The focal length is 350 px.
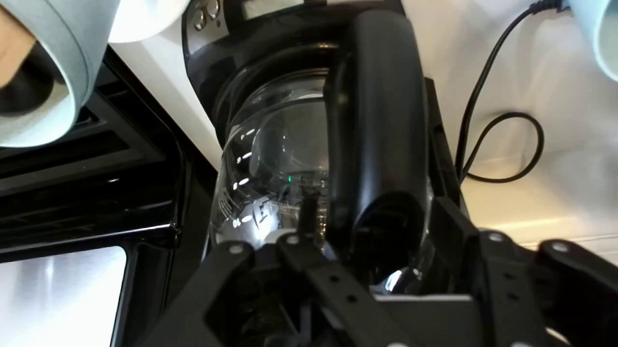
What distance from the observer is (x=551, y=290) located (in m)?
0.11

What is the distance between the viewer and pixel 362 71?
0.14 m

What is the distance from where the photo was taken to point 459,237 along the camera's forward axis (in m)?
0.14

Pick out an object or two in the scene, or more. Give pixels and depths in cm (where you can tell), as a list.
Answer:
- thick black handle (381, 111): 13.7 cm
- clear-glass carafe (274, 159)

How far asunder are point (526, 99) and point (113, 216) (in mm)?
442

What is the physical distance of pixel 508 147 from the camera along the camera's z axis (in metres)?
0.36

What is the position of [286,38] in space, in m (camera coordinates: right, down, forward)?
(-0.015, -0.081, 0.208)

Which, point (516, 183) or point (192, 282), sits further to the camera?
point (516, 183)

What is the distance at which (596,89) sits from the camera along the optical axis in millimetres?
301

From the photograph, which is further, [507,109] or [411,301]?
[507,109]

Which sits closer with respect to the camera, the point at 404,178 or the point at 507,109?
the point at 404,178

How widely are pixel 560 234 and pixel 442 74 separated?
210mm

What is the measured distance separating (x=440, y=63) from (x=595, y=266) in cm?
22.2

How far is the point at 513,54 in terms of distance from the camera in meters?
0.28

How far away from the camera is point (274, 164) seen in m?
0.22

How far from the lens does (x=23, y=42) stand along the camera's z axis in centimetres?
10.7

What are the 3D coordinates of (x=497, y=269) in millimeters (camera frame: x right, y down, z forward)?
(52, 26, 100)

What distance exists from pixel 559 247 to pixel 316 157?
12.7 centimetres
